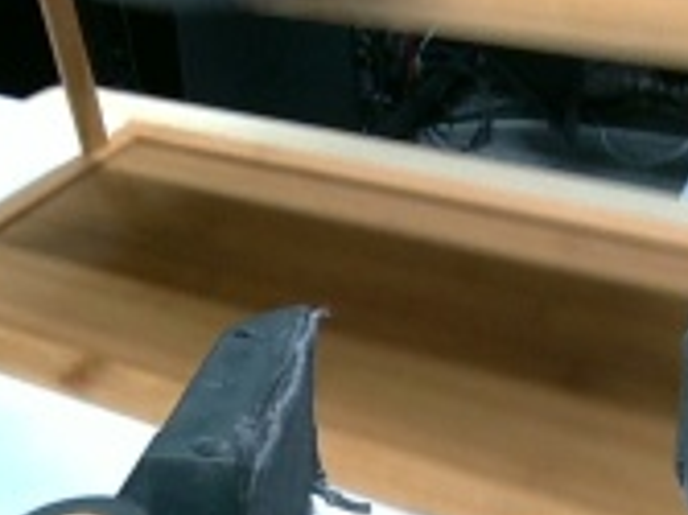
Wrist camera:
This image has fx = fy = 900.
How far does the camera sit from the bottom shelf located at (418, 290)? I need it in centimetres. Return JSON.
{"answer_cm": 43.2}
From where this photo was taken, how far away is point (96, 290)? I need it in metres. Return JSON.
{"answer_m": 0.452}
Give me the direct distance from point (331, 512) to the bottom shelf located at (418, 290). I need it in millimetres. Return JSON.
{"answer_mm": 138}
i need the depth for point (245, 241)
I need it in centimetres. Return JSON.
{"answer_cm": 48.2}
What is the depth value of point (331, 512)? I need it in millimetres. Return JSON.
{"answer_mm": 325}
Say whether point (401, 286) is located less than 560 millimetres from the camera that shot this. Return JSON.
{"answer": true}
